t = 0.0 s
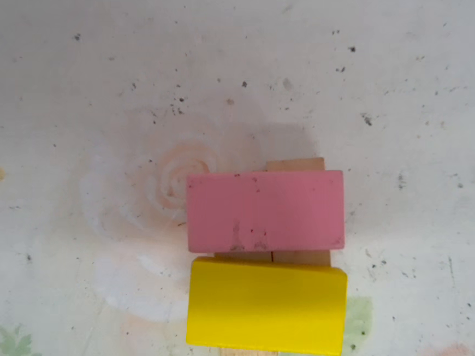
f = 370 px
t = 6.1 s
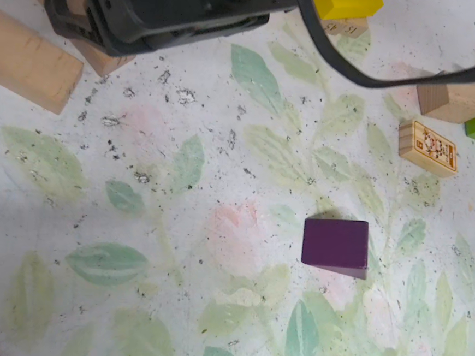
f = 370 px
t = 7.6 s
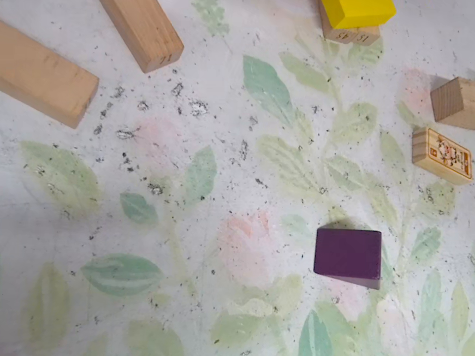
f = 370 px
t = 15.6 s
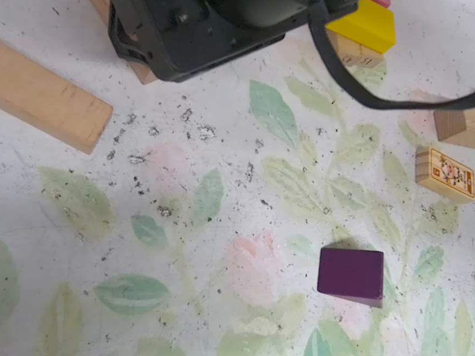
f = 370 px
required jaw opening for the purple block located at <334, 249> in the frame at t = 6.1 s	4.3 cm
